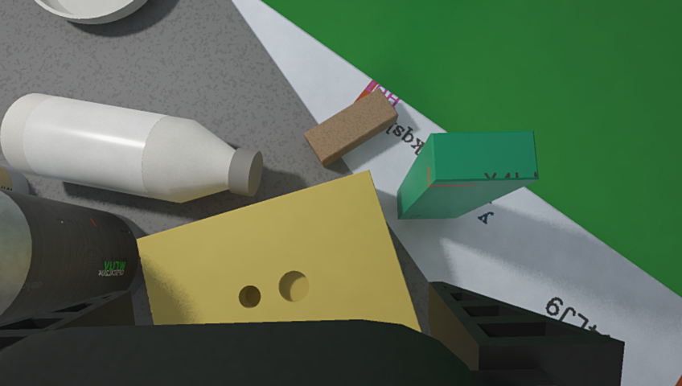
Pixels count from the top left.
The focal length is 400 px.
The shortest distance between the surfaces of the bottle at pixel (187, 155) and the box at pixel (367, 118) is 3.2 centimetres.
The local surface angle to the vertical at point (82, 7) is 90 degrees.
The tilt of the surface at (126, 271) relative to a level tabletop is 90 degrees.
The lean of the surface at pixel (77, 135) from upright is 88 degrees.
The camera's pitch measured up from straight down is 10 degrees.
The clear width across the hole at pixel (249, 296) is 1.3 centimetres.
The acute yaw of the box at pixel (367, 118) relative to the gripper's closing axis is 30 degrees.
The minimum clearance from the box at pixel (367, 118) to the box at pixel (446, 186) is 4.3 centimetres.
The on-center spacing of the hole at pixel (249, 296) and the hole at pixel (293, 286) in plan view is 2.6 centimetres.
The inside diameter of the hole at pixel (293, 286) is 1.8 centimetres.
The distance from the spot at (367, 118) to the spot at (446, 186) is 12.5 centimetres.
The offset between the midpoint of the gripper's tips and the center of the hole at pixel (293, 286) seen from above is 1.1 centimetres.
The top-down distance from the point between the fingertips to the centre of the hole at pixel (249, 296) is 3.6 centimetres.
